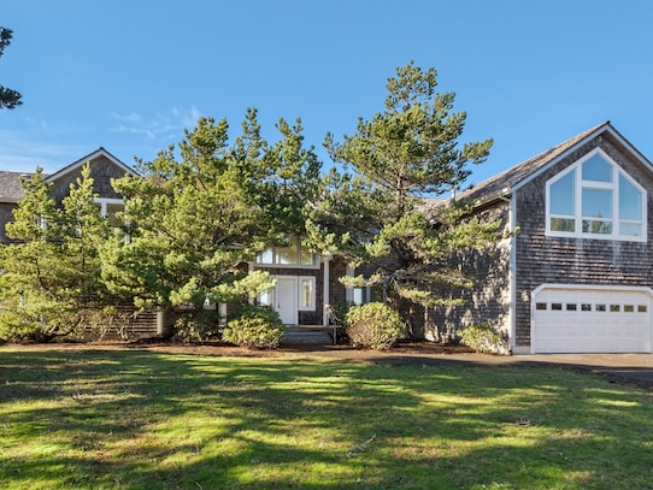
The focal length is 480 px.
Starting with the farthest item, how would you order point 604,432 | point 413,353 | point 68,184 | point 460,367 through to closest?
point 68,184 > point 413,353 > point 460,367 > point 604,432

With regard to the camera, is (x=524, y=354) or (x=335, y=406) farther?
(x=524, y=354)

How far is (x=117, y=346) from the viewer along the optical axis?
1533 cm

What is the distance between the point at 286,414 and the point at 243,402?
0.92 meters

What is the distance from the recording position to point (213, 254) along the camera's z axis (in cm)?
1509

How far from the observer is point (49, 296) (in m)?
15.0

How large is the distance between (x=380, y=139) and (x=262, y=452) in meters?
11.9

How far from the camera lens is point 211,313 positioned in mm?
15730

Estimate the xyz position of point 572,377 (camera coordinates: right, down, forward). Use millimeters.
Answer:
(5506, 2956, 10799)

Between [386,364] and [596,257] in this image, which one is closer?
[386,364]

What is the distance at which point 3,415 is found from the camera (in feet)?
20.4

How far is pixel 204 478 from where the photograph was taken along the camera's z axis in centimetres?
426

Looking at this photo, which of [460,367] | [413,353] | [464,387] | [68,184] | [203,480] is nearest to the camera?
[203,480]

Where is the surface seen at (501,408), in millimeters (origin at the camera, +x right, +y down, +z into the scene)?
(2608, 2433, 7204)

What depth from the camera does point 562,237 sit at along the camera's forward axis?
15535mm

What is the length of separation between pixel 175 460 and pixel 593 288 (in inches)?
588

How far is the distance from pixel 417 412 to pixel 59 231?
12.5 metres

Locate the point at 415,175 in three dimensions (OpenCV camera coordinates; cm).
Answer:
(287, -227, 1556)

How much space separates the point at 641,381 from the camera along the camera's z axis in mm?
10413

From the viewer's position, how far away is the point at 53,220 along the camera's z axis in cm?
1489

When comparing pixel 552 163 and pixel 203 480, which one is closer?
pixel 203 480

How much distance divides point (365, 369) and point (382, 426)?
16.7ft

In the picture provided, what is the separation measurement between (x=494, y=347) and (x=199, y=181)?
10826 millimetres
